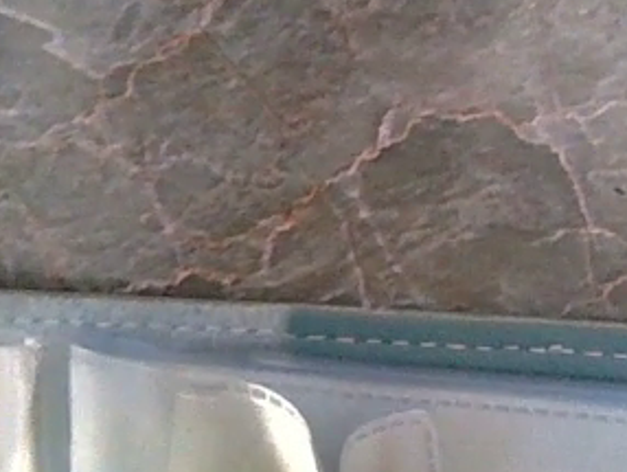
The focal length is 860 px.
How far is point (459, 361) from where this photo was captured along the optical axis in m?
0.097

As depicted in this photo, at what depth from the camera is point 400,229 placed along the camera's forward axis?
0.093m

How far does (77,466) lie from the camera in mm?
101

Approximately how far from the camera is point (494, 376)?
97mm

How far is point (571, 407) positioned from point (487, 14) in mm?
45

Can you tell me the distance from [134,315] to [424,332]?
32mm

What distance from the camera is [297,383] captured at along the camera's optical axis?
0.097 m

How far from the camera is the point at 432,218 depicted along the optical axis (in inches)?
3.63

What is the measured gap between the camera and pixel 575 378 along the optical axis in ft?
0.319

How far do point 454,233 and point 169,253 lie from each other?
31mm

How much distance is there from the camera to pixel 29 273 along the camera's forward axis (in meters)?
0.097

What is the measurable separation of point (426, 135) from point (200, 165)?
0.024 metres

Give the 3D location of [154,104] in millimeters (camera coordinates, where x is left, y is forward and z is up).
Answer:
(17, 90, 14)

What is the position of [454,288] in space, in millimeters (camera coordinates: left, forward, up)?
(-16, 95, -6)

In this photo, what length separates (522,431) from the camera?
0.098m

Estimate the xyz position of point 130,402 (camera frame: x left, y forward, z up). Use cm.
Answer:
(2.1, 9.9, -1.9)

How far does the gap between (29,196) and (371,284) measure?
0.038 meters
